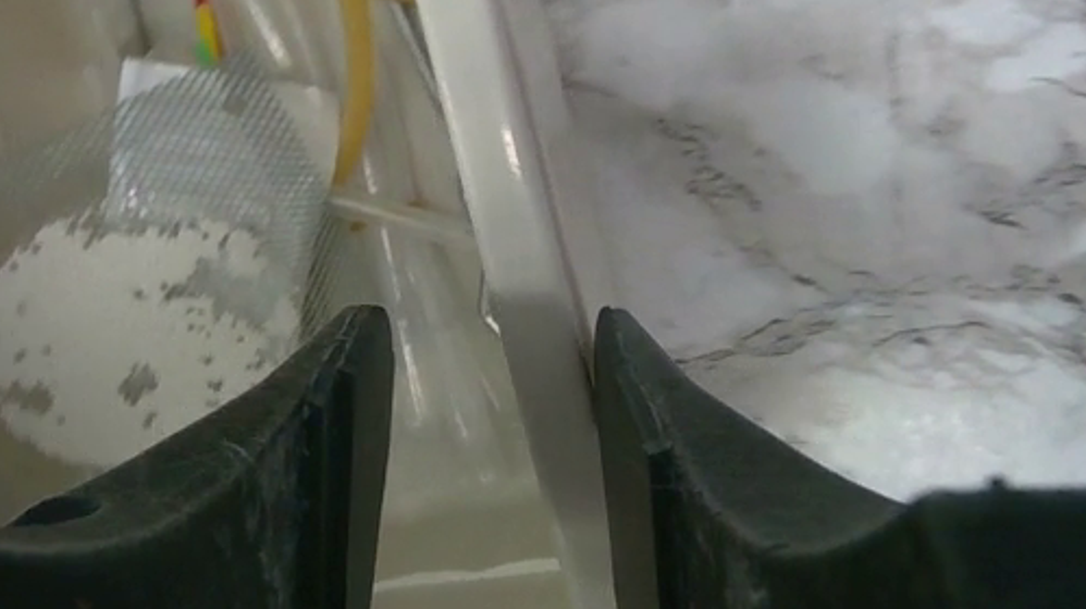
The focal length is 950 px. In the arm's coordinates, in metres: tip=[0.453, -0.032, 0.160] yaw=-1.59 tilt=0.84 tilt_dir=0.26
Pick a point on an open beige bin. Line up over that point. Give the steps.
Open beige bin: at (466, 48)
Going straight down, the gripper lands at: (643, 233)
Error right in the picture ≈ -0.001 m
Error up in the picture ≈ 0.043 m
Picture right, in the arm's axes = (cos(yaw), sin(yaw)) = (cos(-1.59), sin(-1.59)) = (-0.019, -1.000)
Picture up, in the arm's axes = (-sin(yaw), cos(yaw)) = (1.000, -0.019)
Move = error right × picture right + error up × picture up = -0.001 × (-0.019, -1.000) + 0.043 × (1.000, -0.019) = (0.043, 0.000) m
Goal = tip + move = (0.453, -0.032) + (0.043, 0.000) = (0.496, -0.032) m
Distance to move = √(0.043² + 0.000²) = 0.043 m
Lined up before moving (within 0.02 m)? 0.043 ≥ 0.02, so no
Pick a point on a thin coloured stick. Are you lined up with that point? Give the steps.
Thin coloured stick: at (207, 27)
Going straight down, the gripper lands at: (643, 233)
Error right in the picture ≈ -0.140 m
Error up in the picture ≈ 0.065 m
Picture right, in the arm's axes = (cos(yaw), sin(yaw)) = (cos(-1.59), sin(-1.59)) = (-0.019, -1.000)
Picture up, in the arm's axes = (-sin(yaw), cos(yaw)) = (1.000, -0.019)
Move = error right × picture right + error up × picture up = -0.140 × (-0.019, -1.000) + 0.065 × (1.000, -0.019) = (0.068, 0.139) m
Goal = tip + move = (0.453, -0.032) + (0.068, 0.139) = (0.521, 0.107) m
Distance to move = √(0.068² + 0.139²) = 0.155 m
Lined up (within 0.02 m)? 0.155 ≥ 0.02, so no
